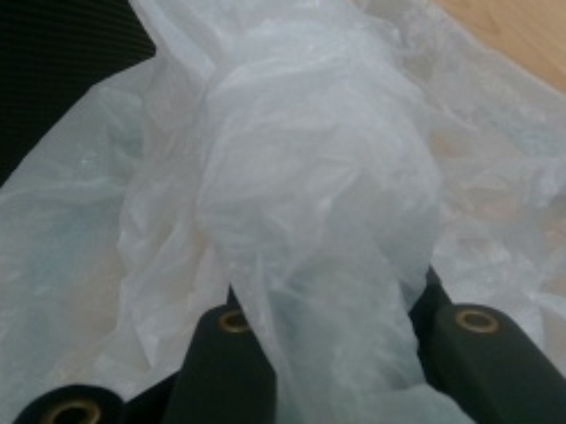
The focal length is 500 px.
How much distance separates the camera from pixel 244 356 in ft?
0.230

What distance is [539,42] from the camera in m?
0.304

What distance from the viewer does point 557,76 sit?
295 millimetres

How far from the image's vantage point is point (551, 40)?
304mm

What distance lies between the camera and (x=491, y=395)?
6.0cm

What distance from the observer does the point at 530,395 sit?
60mm

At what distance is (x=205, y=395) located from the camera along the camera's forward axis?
2.42 inches

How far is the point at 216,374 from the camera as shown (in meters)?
0.066
